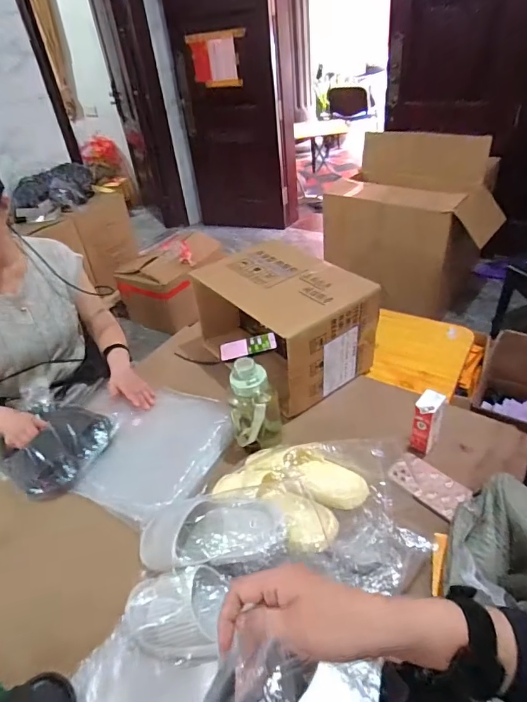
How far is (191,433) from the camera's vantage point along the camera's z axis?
106.1 cm

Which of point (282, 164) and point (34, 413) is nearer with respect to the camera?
point (34, 413)

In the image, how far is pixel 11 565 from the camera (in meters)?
0.865

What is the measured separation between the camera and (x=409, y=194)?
1742mm

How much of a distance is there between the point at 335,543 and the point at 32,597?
2.026ft

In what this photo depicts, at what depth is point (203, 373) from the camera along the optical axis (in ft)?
3.724

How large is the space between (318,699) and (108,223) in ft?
7.342

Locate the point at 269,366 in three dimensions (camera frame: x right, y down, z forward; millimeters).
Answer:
(15, 41, 1132)

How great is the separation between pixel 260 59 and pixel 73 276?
1942 millimetres

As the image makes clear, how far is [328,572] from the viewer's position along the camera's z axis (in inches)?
25.80

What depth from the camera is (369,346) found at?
1.029 metres

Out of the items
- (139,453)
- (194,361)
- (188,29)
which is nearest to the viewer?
(139,453)

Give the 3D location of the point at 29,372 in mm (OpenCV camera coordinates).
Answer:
(-626, 58, 1172)

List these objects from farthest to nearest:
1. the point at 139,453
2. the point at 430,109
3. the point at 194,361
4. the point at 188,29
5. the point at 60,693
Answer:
1. the point at 188,29
2. the point at 430,109
3. the point at 194,361
4. the point at 139,453
5. the point at 60,693

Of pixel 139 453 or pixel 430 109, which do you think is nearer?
pixel 139 453

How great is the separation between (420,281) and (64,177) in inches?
71.80

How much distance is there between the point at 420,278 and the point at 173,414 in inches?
54.05

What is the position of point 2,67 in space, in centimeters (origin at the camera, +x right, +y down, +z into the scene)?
(-122.4, -132.7, 205.0)

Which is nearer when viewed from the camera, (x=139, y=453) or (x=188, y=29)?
(x=139, y=453)

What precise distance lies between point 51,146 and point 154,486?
2.061m

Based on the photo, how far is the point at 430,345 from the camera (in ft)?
3.831

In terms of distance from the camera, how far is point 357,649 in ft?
0.964

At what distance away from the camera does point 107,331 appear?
1.268 meters
